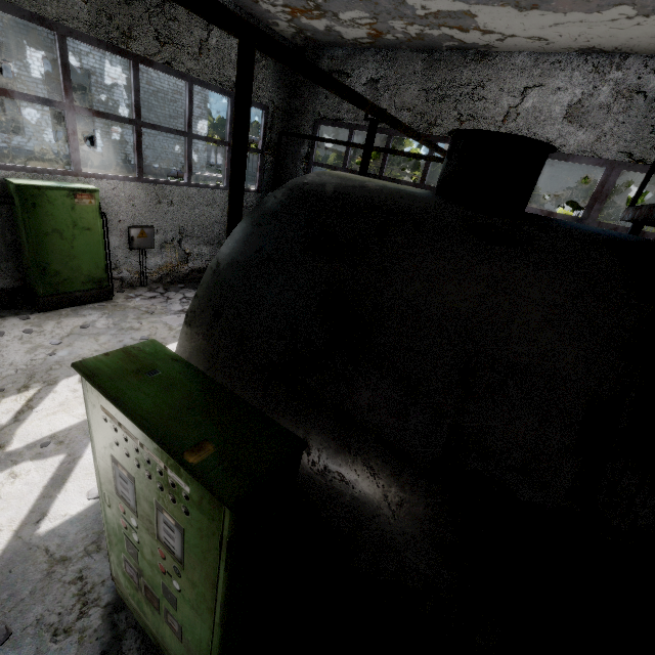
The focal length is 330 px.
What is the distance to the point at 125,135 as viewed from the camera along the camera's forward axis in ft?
90.4

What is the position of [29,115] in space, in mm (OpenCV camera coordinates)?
(-20439, -14549, 22438)

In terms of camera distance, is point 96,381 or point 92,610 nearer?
point 96,381

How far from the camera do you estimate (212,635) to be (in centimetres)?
188

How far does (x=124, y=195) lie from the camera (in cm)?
763

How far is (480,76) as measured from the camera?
307 inches

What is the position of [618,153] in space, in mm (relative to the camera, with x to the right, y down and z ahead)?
(6119, -3667, 6883)

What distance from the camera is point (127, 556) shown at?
7.84 ft

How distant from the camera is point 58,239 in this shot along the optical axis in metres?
6.53

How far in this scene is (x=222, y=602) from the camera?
1.68 meters

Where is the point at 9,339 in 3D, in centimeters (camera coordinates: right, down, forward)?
(-562, 21, 579)

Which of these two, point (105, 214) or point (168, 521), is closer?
point (168, 521)

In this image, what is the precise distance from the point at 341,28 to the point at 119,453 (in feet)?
34.0

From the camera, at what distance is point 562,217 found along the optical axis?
7699 millimetres

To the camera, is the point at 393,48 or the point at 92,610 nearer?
the point at 92,610

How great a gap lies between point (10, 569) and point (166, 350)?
9.22ft

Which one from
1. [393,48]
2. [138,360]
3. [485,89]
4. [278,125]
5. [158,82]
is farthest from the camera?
[158,82]

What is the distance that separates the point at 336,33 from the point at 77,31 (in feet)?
19.1

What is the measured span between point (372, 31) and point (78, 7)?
607 cm

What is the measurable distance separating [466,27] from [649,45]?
130 inches

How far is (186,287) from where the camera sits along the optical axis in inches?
367

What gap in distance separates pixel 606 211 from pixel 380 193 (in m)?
42.4

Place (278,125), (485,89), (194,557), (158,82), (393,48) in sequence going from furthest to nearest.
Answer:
(158,82) → (278,125) → (393,48) → (485,89) → (194,557)
